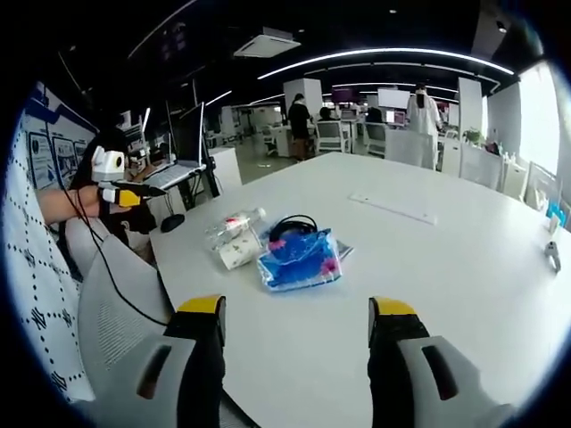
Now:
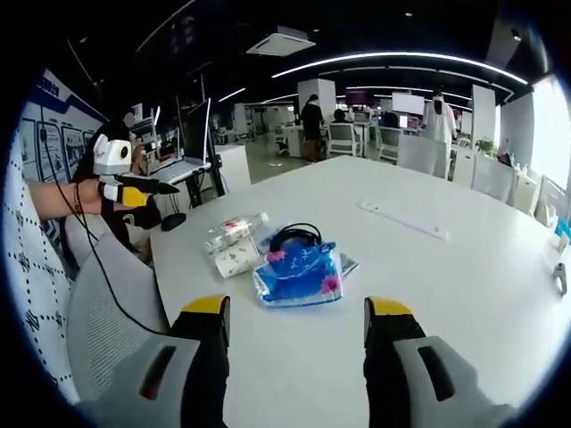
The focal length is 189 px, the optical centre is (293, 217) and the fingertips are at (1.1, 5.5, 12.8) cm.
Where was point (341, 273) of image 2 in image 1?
[338, 256]
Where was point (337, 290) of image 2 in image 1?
[336, 270]
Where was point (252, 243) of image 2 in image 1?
[253, 235]
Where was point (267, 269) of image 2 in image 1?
[269, 257]
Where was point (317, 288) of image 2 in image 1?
[317, 270]
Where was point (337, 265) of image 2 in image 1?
[334, 248]
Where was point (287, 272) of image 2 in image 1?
[288, 257]
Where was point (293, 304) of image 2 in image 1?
[295, 287]
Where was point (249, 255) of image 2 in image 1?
[251, 245]
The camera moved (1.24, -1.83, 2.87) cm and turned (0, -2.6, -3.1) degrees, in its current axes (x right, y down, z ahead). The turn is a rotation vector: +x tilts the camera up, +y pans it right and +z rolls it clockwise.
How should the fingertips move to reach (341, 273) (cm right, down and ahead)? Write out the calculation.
In image 1: (338, 256)
Lens distortion: too large to triangulate
Estimated depth ≈ 28.0 cm
Right of the camera ≈ 7.4 cm
Down from the camera ≈ 8.8 cm
From the fingertips = (right, down, depth) - fingertips = (7.4, 8.8, 28.0) - (1.1, 5.5, 12.8) = (6.3, 3.3, 15.2) cm
Would closing now pinch that exact spot? no
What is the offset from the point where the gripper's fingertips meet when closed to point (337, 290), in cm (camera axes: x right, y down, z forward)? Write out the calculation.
In image 1: (336, 270)
Lens distortion: too large to triangulate
Estimated depth ≈ 26.1 cm
Right of the camera ≈ 6.5 cm
Down from the camera ≈ 10.9 cm
From the fingertips = (right, down, depth) - fingertips = (6.5, 10.9, 26.1) - (1.1, 5.5, 12.8) = (5.4, 5.4, 13.3) cm
Would closing now pinch that exact spot? no
